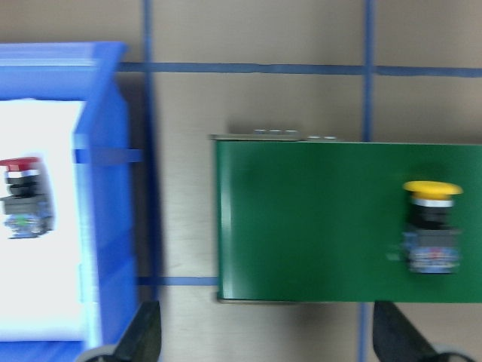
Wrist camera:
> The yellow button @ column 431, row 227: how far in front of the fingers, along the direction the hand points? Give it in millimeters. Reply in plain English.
Along the tool axis, the yellow button @ column 431, row 227 sits beyond the tool tip by 152mm.
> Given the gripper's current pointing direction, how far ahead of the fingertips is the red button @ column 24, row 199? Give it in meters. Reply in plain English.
Measured along the approach axis, the fingertips are short of the red button @ column 24, row 199 by 0.191m.
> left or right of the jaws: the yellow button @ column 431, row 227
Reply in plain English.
Relative to my fingers, the yellow button @ column 431, row 227 is on my right.
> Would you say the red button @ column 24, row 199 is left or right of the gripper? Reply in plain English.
Horizontally, the red button @ column 24, row 199 is offset from the gripper to the left.
